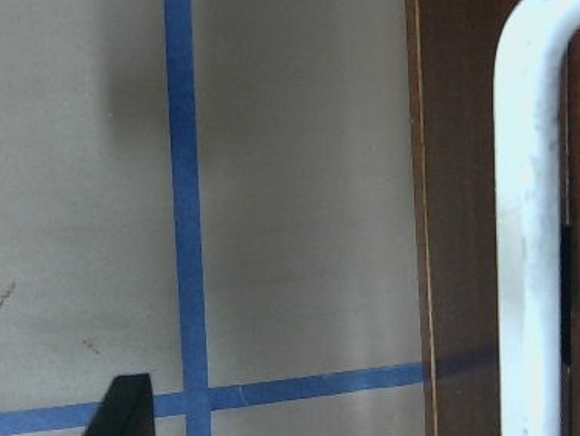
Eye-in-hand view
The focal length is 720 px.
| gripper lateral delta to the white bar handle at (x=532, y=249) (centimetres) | right: 3 |
